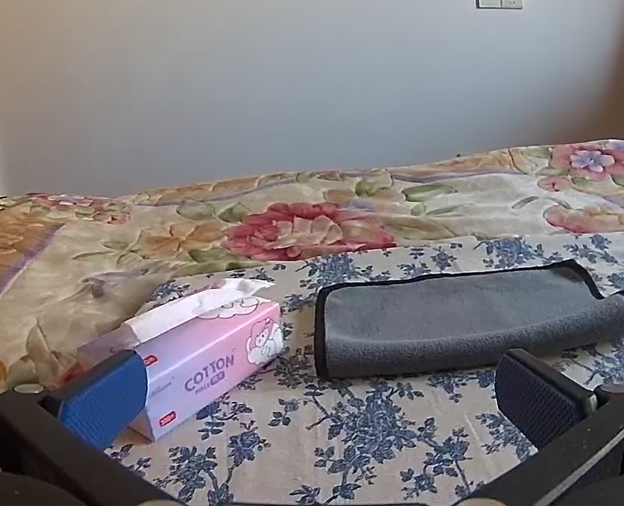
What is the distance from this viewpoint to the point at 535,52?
171.7cm

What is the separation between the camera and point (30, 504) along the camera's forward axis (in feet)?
0.19

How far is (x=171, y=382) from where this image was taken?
1.256ft

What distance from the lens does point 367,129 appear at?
183.2 centimetres

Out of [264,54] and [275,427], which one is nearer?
[275,427]

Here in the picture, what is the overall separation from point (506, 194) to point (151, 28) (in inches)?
52.76

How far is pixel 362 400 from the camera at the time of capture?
0.42m

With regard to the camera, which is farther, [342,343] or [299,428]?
[342,343]

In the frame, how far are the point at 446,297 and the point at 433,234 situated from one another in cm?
28.2

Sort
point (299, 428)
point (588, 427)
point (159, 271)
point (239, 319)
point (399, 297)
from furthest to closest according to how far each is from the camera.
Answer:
point (159, 271) > point (399, 297) > point (239, 319) > point (299, 428) > point (588, 427)

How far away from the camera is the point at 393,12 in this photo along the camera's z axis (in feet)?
5.50

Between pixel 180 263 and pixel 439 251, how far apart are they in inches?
14.26

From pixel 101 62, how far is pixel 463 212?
142.7cm

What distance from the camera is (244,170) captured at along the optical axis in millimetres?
1883

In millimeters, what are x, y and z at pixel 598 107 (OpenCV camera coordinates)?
(1076, -539, 1783)

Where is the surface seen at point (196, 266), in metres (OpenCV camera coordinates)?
(-0.156, 0.019, 0.724)

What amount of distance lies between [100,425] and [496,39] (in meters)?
1.90

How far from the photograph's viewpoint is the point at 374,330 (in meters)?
0.50

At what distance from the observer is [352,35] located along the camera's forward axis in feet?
5.61

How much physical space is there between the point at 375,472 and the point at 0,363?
0.43 metres

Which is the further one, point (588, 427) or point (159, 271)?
point (159, 271)

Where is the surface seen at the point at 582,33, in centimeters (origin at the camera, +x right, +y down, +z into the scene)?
(98.5, -79.4, 168.1)

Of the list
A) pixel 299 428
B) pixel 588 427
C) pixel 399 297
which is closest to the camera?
pixel 588 427
